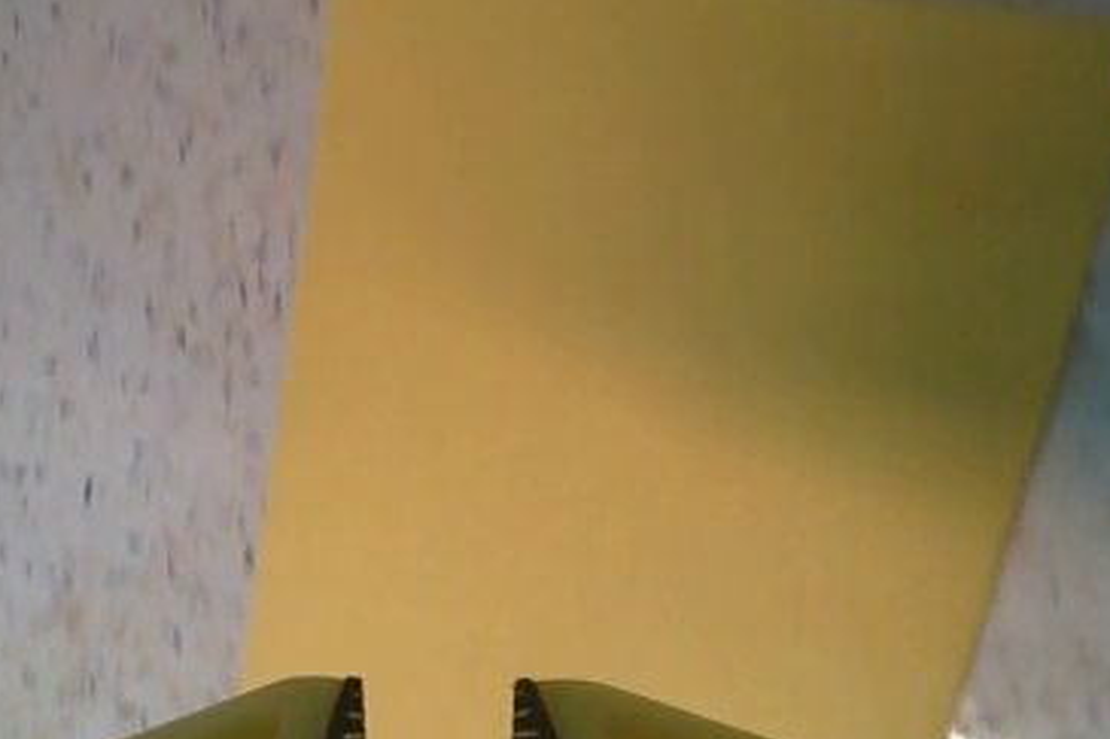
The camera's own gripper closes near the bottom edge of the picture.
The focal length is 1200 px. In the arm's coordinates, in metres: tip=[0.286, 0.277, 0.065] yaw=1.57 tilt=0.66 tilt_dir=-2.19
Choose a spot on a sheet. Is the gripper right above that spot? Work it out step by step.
Sheet: pixel (691, 375)
Spot straight below the gripper: (694, 547)
Gap right in the image ≈ 0.000 m
Gap up in the image ≈ 0.020 m
Image right, in the arm's axes = (cos(yaw), sin(yaw)) = (cos(1.57), sin(1.57)) = (0.001, 1.000)
Image up, in the arm's axes = (-sin(yaw), cos(yaw)) = (-1.000, 0.001)
Move = gap right × image right + gap up × image up = 0.000 × (0.001, 1.000) + 0.020 × (-1.000, 0.001) = (-0.020, 0.000) m
Target = tip + move = (0.286, 0.277) + (-0.020, 0.000) = (0.266, 0.277) m
Distance to move = √((-0.020)² + 0.000²) = 0.02000 m
Lined up (within 0.02 m)? 0.02000 ≥ 0.02, so no
